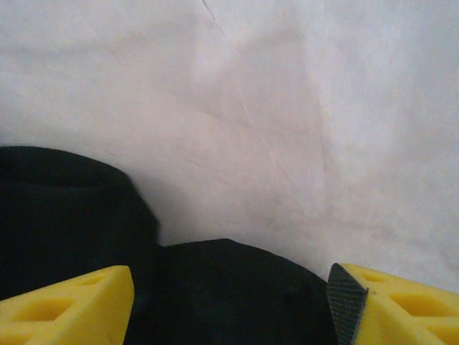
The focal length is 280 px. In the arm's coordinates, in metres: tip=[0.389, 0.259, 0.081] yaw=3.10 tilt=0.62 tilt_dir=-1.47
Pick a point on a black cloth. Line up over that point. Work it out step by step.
Black cloth: at (75, 218)
Going straight down, the gripper lands at: (236, 266)
Gap right in the picture ≈ -0.081 m
Gap up in the picture ≈ 0.021 m
Picture right, in the arm's axes = (cos(yaw), sin(yaw)) = (cos(3.10), sin(3.10)) = (-0.999, 0.042)
Picture up, in the arm's axes = (-sin(yaw), cos(yaw)) = (-0.042, -0.999)
Move = gap right * picture right + gap up * picture up = -0.081 * (-0.999, 0.042) + 0.021 * (-0.042, -0.999) = (0.080, -0.024) m
New position = tip + move = (0.389, 0.259) + (0.080, -0.024) = (0.469, 0.235) m
Length of the move = sqrt(0.080^2 + (-0.024)^2) = 0.084 m
Lined up already (within 0.02 m)? 0.084 >= 0.02, so no
